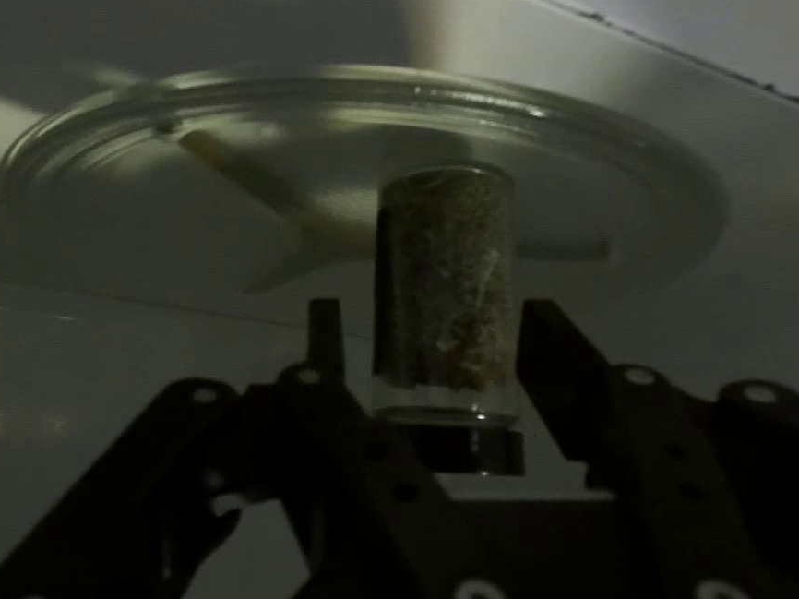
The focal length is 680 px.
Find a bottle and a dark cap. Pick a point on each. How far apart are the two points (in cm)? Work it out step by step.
Bottle: at (446, 294), depth ≈ 20.7 cm
Dark cap: at (473, 451), depth ≈ 19.0 cm
Gap in the image plane ≈ 4.4 cm
Depth gap = 20.7 − 19.0 = 1.7 cm
Total distance = √(gap in the image plane² + depth gap²) = √(4.4² + 1.7²) = 4.7 cm
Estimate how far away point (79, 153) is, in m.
0.218
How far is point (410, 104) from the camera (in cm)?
17.9
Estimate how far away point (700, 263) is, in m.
0.287
